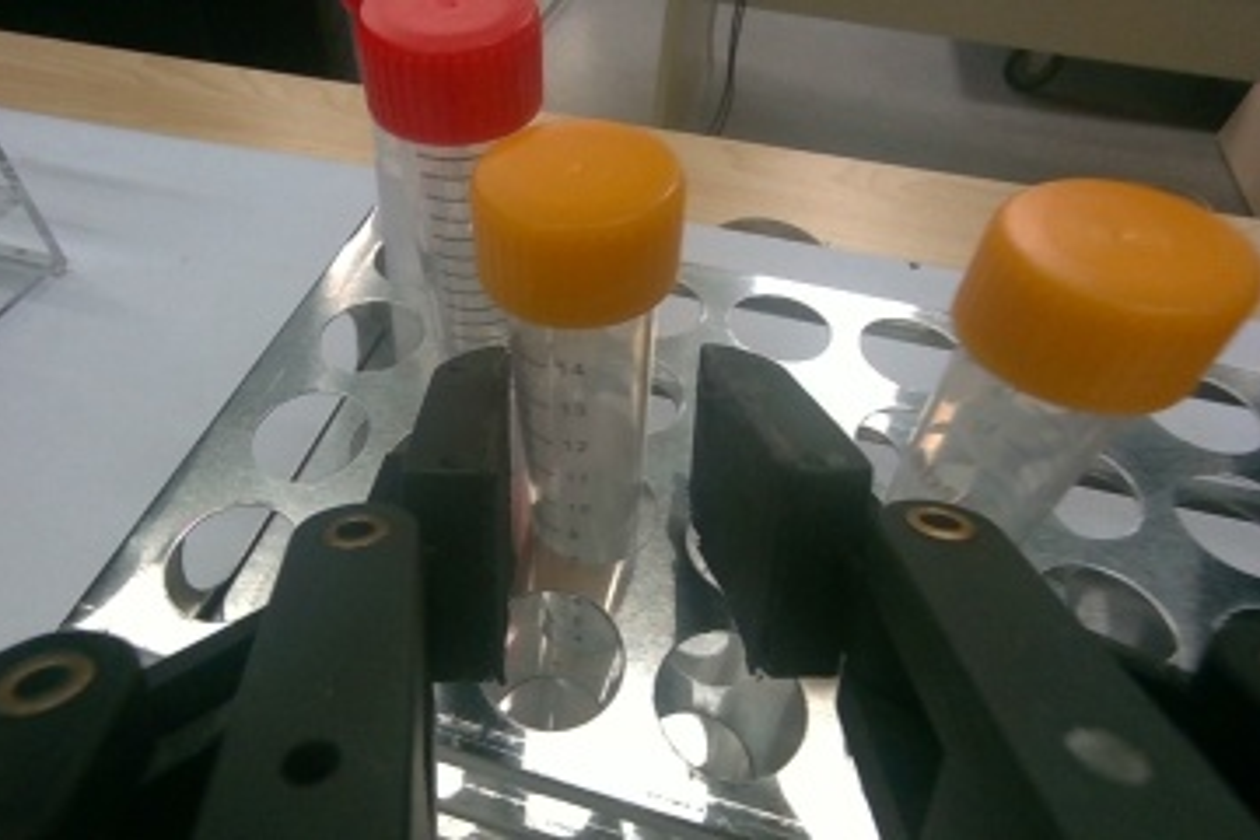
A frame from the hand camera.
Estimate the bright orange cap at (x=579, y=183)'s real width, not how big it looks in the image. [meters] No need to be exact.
around 0.02 meters
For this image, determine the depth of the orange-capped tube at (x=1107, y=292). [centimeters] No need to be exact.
around 6 centimeters
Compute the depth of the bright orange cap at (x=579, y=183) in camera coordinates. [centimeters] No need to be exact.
around 7 centimeters
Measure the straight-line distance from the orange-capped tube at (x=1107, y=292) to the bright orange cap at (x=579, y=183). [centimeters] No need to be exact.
around 5 centimeters
